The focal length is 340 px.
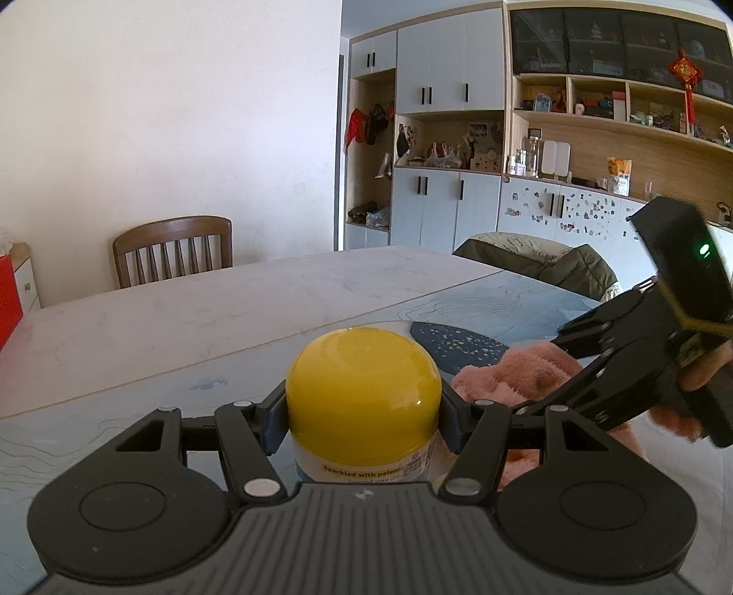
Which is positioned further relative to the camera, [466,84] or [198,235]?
[466,84]

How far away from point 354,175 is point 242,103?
2207mm

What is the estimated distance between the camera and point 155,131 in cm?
88.2

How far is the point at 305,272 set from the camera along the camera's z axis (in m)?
0.581

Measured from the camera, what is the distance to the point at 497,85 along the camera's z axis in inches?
71.67

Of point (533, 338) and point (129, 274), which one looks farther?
point (129, 274)

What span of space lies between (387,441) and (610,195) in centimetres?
212.4

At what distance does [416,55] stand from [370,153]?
1091 mm

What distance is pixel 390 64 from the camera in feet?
7.829

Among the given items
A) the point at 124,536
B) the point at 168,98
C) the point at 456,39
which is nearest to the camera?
the point at 124,536

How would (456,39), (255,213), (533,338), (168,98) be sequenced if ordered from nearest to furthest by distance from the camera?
(533,338), (168,98), (255,213), (456,39)

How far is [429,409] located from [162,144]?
121.6cm

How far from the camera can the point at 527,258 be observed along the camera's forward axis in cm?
79.2

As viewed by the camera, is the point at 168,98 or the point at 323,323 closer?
the point at 323,323

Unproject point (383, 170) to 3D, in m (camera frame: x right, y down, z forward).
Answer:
(0.166, -1.153, 2.789)

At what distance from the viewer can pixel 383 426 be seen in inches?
3.93

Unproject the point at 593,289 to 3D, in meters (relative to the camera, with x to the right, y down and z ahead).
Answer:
(0.526, -0.037, 0.658)

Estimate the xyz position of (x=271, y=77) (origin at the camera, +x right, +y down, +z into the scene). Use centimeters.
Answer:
(-36.0, -88.8, 108.5)

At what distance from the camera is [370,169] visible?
10.154ft

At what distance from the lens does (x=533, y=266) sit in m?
0.776

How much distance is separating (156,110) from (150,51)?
0.239m

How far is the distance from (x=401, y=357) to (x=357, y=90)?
3.438 m

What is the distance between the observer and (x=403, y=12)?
2053 millimetres
